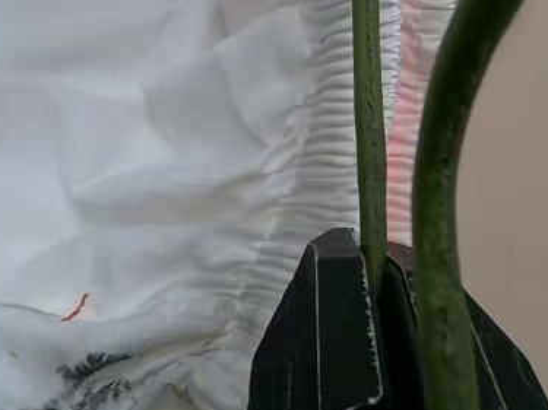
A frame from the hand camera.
Measured point to point, the surface at (127, 221) and the surface at (503, 369) are 4.2 in apart.
The camera is separated from the surface at (127, 221) by 5.8 in.
The surface at (503, 369) is at a depth of 2.4 in.
Between the surface at (154, 136) and the surface at (95, 21), the one closer to the camera is the surface at (154, 136).
The surface at (260, 136) sits 5.5 in from the camera.
Along the camera's viewing axis, the surface at (5, 299) is 5.5 in out.
In this image, the depth of the surface at (364, 266) is roughly 2.9 in.
